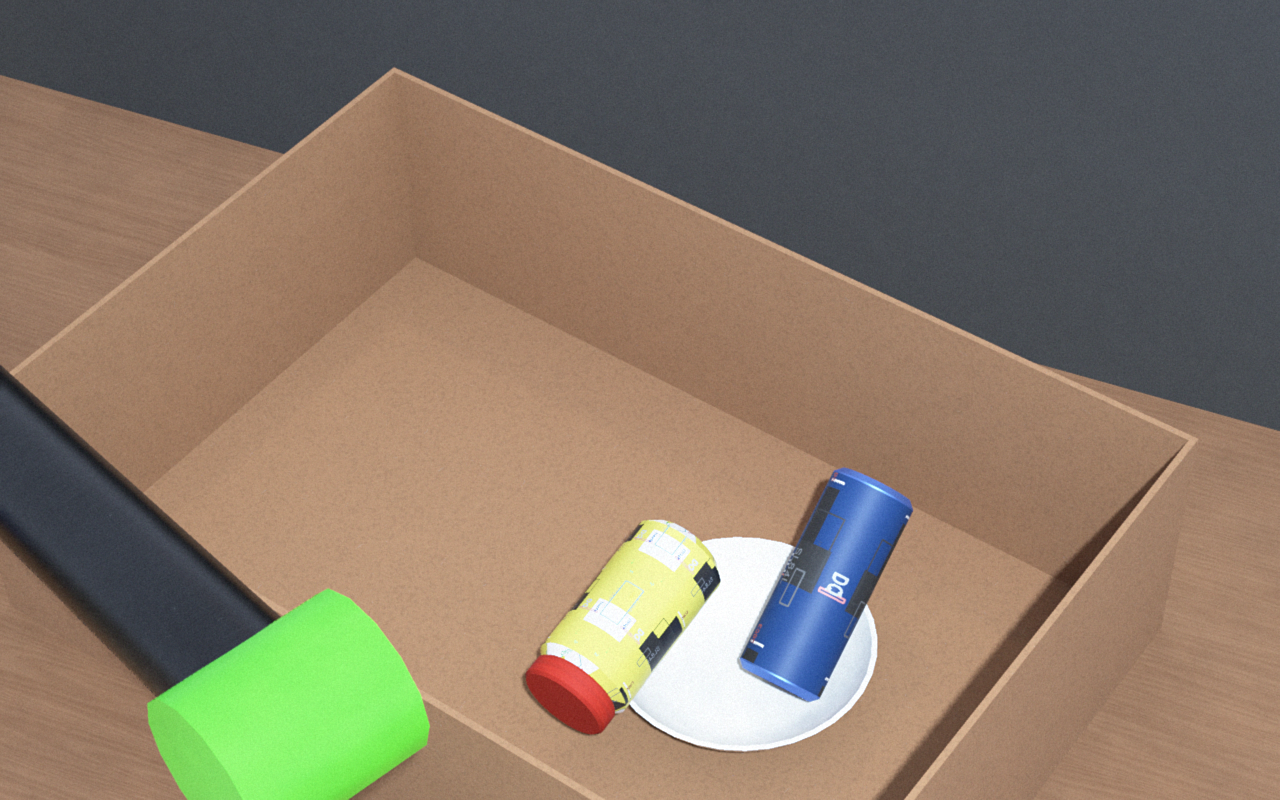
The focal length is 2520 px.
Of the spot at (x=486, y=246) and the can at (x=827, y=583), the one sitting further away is the spot at (x=486, y=246).
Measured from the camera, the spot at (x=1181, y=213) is 1.92 m away.
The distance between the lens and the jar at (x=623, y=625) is 1.44 m.
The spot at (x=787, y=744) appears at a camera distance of 1.46 m.
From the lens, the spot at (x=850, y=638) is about 1.53 m away.
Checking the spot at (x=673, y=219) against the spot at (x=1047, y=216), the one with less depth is the spot at (x=673, y=219).
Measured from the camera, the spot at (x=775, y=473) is 1.66 m away.
